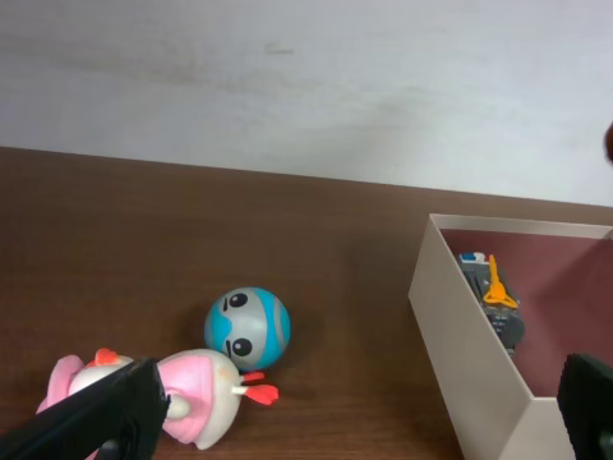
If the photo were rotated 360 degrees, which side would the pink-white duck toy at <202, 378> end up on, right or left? Left.
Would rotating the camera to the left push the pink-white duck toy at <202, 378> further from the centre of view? No.
